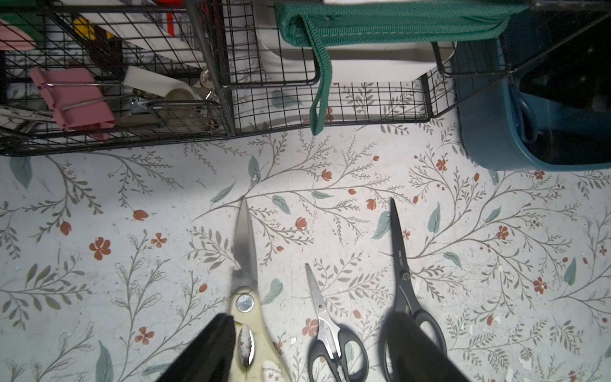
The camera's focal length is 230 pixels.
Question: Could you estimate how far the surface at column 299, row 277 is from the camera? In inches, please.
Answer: About 8.9 inches from the camera.

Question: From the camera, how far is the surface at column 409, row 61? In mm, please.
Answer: It's 202 millimetres away.

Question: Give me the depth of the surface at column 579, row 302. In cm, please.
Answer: The surface at column 579, row 302 sits about 28.0 centimetres away.

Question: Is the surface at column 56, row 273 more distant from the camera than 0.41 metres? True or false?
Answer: False.

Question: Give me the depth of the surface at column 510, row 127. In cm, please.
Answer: I'd estimate 20.4 centimetres.

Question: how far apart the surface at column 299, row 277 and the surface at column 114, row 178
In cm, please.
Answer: I'd say 18.6 centimetres.

